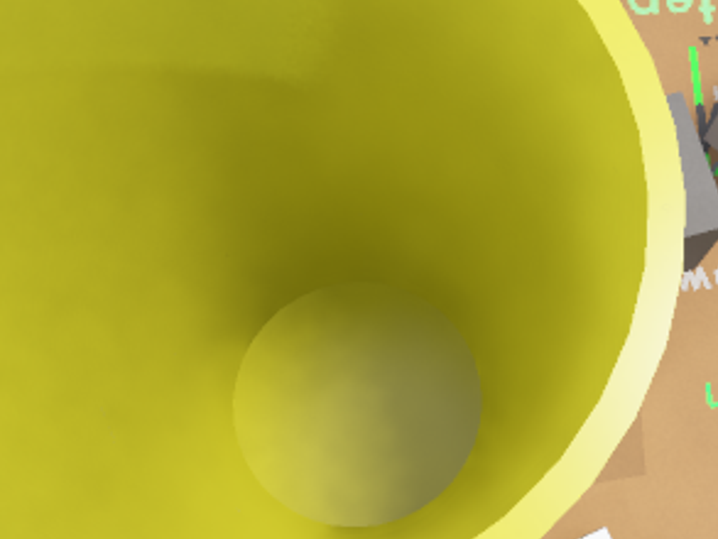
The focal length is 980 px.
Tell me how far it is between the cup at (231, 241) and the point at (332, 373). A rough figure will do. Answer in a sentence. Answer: From the cup at (231, 241) to the point at (332, 373) it is 4 cm.
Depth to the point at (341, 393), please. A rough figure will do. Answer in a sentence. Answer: The distance between the lens and the point at (341, 393) is 18 cm.
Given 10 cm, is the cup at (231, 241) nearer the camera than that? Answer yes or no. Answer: No
